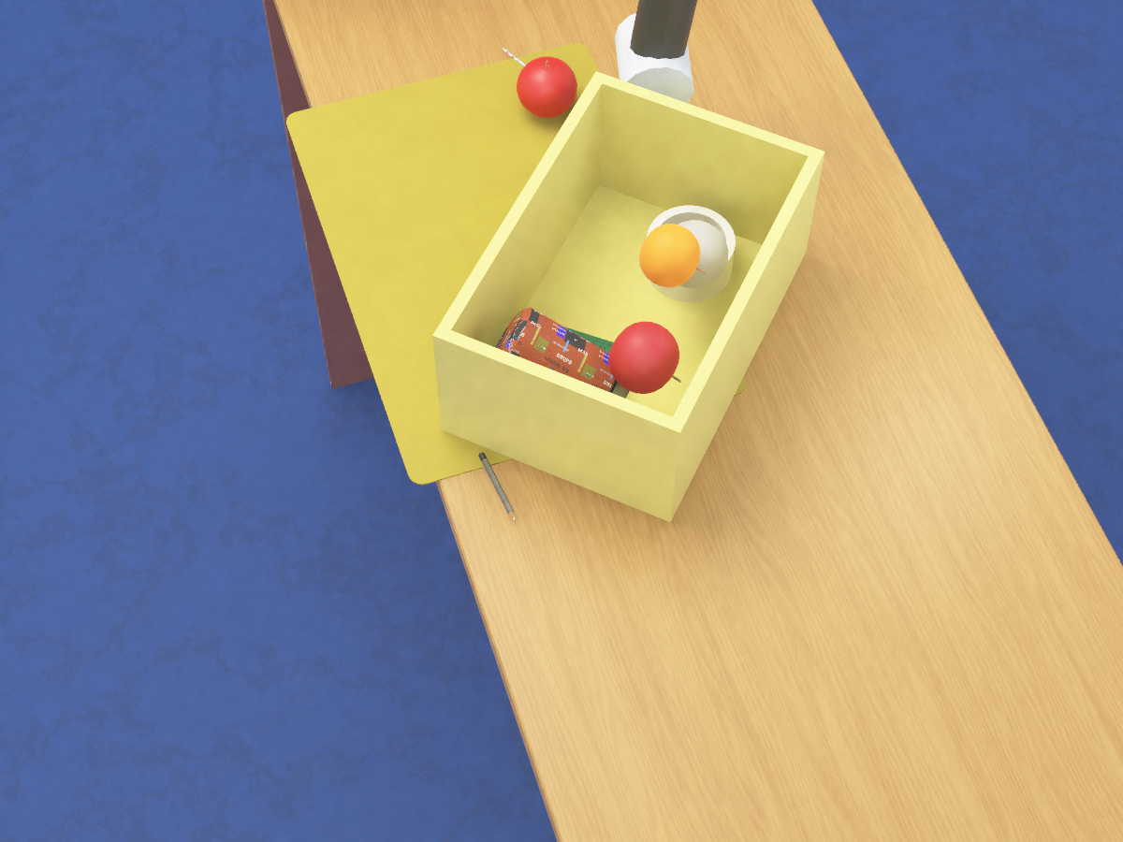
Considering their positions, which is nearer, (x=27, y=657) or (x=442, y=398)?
(x=442, y=398)

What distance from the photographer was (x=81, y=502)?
295.9 cm

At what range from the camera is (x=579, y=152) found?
6.598ft

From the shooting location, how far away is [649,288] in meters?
2.06

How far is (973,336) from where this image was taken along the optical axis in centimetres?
203.1

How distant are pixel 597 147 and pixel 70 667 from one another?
1.26m

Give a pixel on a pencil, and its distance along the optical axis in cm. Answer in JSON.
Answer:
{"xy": [496, 485], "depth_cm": 191.7}

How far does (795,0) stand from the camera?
2299mm

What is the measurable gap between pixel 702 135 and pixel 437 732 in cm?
112.7

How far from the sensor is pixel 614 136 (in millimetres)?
2053

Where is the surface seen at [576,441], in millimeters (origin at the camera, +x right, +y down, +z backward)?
(14, 20, -1856)

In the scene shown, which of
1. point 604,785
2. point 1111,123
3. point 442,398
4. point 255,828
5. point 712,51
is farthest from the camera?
point 1111,123

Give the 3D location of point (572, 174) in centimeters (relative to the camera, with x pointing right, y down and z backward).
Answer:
(1.2, -26.4, -201.6)

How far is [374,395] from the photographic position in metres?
3.07

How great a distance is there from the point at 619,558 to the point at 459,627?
3.291 feet

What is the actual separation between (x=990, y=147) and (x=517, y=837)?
5.016 ft

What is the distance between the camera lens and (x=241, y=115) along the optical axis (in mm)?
3394

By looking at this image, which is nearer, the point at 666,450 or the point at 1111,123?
the point at 666,450
